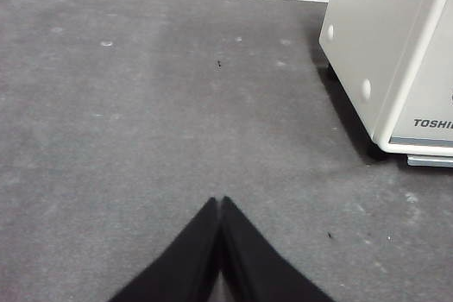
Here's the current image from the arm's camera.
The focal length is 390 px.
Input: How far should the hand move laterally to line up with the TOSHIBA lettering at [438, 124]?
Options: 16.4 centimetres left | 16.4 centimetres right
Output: 16.4 centimetres right
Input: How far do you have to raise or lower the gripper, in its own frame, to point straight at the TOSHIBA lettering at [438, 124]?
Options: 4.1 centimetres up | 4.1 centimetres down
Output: 4.1 centimetres down
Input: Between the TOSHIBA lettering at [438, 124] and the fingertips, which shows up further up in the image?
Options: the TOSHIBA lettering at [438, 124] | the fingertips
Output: the TOSHIBA lettering at [438, 124]
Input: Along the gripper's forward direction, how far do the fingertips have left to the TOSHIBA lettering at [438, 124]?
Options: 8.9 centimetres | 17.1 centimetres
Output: 17.1 centimetres
